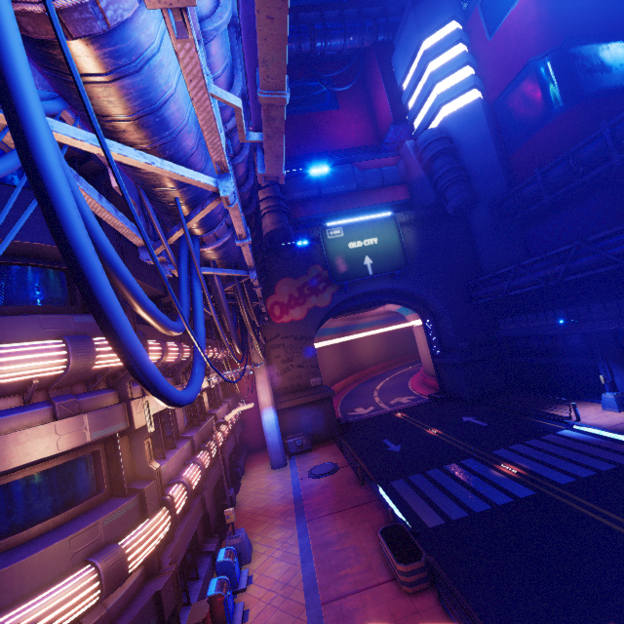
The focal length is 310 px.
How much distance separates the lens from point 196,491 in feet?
43.4

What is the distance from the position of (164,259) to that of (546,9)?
34.9 metres

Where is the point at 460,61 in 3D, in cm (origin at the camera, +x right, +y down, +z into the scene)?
(1451, -2441, 3045)

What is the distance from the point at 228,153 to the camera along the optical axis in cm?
718

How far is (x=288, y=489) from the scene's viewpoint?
18703 mm

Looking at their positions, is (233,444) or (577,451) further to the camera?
(233,444)

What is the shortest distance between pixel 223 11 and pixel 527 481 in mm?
19407

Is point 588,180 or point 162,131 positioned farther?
point 588,180

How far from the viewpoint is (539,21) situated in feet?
78.9

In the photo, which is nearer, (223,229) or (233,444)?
(223,229)

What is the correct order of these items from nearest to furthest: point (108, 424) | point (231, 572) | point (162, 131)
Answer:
1. point (162, 131)
2. point (108, 424)
3. point (231, 572)

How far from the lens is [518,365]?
27953mm

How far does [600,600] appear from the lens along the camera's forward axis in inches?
327

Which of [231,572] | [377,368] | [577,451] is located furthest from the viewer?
[377,368]

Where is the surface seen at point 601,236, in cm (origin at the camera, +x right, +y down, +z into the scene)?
(1627, -425, 1756)

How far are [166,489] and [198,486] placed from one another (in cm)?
399

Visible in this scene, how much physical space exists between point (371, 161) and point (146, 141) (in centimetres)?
3362

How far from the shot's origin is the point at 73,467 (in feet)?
24.1

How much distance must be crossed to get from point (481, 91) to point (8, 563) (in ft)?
137

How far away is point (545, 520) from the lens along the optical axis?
11.7 metres

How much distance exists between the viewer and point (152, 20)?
9.27 feet

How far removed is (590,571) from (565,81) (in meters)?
30.8

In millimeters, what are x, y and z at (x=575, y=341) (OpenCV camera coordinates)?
(18610, 2098, 22016)
